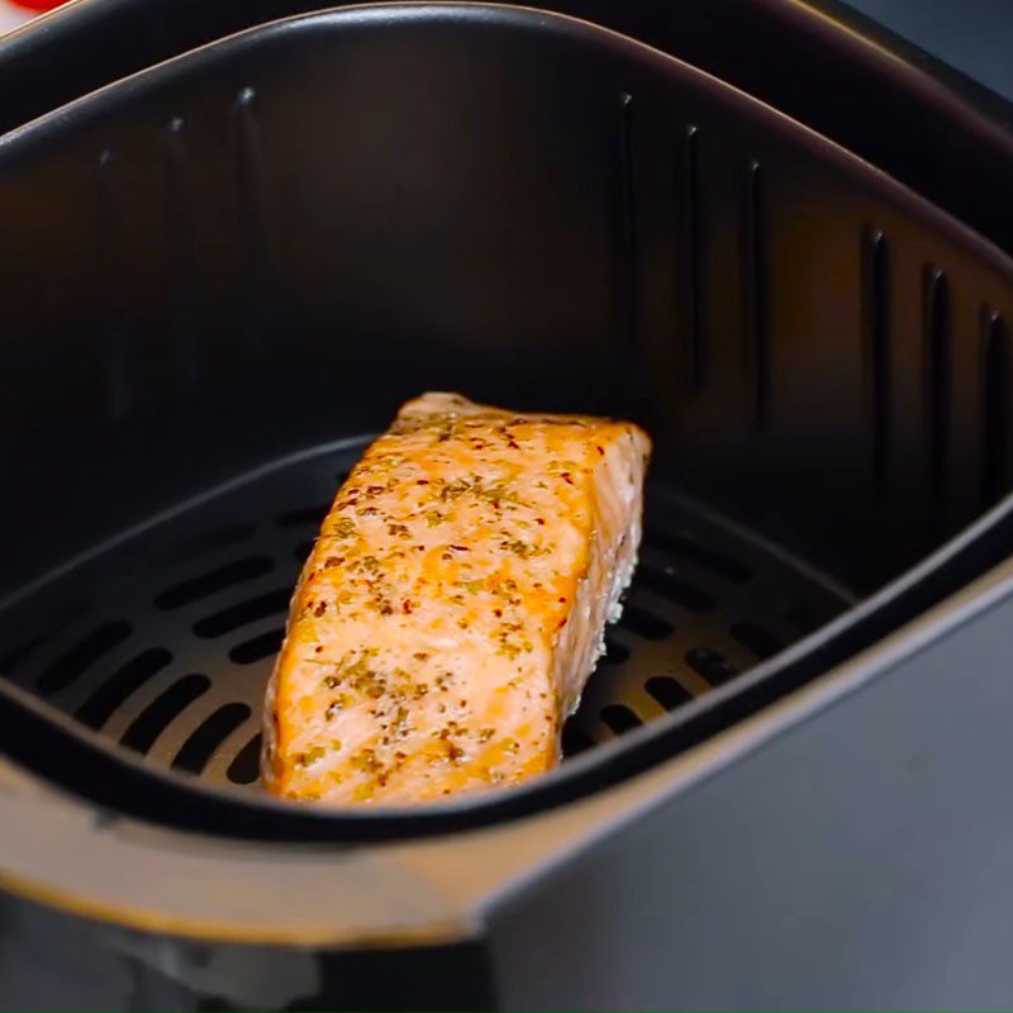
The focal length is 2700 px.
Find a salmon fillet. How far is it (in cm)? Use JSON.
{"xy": [455, 603], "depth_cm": 60.2}
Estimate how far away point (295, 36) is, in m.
0.662
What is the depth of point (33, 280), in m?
0.644
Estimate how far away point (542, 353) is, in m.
0.698
